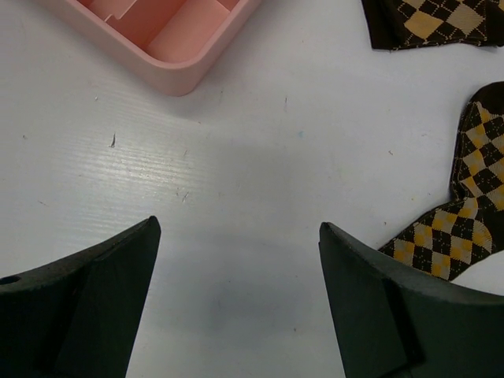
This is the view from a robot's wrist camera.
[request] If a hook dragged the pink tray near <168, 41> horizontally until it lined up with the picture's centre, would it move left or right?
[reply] right
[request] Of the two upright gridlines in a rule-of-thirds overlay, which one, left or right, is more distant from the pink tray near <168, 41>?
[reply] right
